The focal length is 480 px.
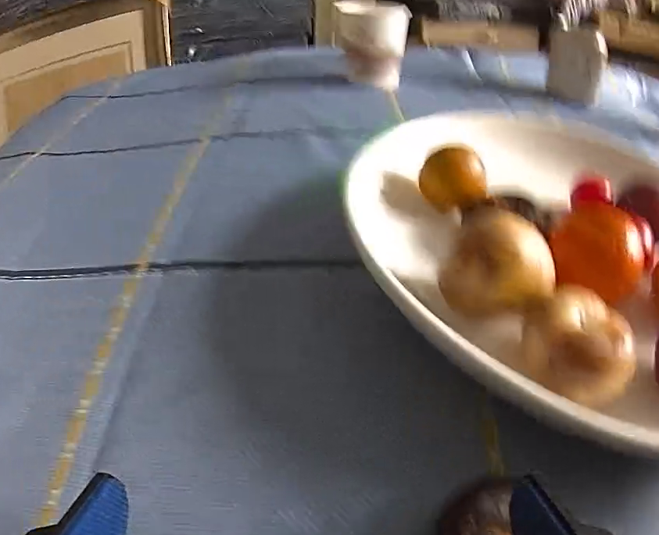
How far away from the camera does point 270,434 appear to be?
0.162 m

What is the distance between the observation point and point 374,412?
6.65 inches

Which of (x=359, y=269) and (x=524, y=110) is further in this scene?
(x=524, y=110)

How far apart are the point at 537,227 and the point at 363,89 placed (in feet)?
1.010

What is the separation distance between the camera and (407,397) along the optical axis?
174 millimetres

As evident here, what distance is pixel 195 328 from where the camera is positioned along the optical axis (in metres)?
0.204

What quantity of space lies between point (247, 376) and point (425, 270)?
9.1 centimetres

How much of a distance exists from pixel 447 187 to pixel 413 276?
60mm

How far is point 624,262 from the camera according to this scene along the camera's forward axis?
17.6 centimetres

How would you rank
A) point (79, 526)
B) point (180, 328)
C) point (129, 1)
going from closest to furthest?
point (79, 526) < point (180, 328) < point (129, 1)

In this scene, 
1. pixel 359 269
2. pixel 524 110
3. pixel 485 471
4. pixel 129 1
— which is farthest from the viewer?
pixel 129 1

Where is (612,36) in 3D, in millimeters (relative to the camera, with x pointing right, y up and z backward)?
(778, 681, -1064)

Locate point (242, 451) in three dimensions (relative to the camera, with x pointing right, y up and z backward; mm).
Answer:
(-30, -63, -156)

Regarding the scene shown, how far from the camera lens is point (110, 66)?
110.6cm

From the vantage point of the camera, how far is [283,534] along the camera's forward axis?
132 millimetres

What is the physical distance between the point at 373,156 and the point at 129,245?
0.142 metres

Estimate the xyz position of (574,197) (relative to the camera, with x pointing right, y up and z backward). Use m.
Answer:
(0.140, 0.044, -0.250)

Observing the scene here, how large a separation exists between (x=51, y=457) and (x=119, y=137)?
312 mm

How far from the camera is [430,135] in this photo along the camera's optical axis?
0.920 feet

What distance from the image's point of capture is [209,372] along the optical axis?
184mm

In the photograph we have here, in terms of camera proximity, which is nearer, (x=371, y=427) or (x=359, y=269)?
(x=371, y=427)

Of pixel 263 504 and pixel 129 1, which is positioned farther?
pixel 129 1

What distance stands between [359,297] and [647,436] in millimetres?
136
